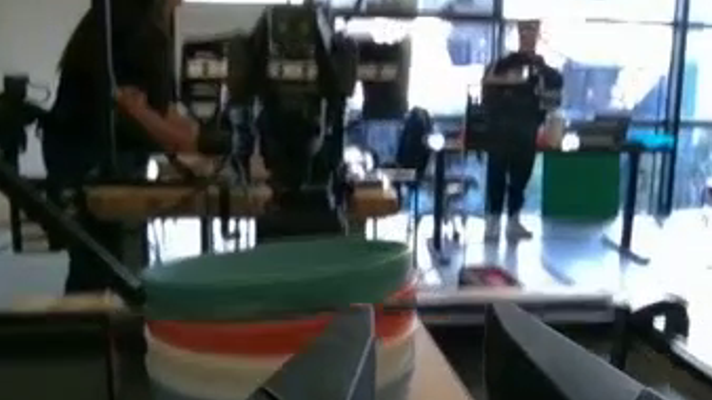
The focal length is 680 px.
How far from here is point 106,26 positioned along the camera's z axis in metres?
2.007

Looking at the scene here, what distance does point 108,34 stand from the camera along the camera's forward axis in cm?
200.8

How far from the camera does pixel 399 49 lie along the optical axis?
59.5cm

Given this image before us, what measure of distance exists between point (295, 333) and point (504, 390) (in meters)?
0.241

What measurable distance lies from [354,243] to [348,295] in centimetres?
10.8

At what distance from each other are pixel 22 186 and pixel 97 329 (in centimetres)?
16.5

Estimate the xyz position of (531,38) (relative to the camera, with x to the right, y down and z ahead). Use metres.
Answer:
(1.118, -1.019, 4.372)

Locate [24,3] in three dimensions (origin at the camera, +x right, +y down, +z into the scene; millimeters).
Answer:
(-1293, -767, 2757)

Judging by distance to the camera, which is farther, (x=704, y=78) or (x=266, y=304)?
(x=704, y=78)

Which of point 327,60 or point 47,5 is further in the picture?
point 47,5

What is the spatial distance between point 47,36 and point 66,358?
8.054 feet

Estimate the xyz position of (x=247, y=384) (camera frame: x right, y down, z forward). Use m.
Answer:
(-0.051, 0.088, 0.326)

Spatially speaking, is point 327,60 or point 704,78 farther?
point 704,78

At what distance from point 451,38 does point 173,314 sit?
4287 mm

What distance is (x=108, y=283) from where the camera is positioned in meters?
0.705

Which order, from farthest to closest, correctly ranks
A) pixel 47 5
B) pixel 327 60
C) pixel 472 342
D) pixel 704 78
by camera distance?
pixel 704 78, pixel 47 5, pixel 472 342, pixel 327 60

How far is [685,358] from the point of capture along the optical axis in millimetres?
632

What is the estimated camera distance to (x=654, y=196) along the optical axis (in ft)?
14.935

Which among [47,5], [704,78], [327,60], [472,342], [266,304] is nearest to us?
[266,304]

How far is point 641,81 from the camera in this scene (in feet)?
14.816

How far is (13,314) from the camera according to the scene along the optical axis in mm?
729

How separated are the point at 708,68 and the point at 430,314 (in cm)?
442.5

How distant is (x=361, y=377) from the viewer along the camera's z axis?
0.264 ft
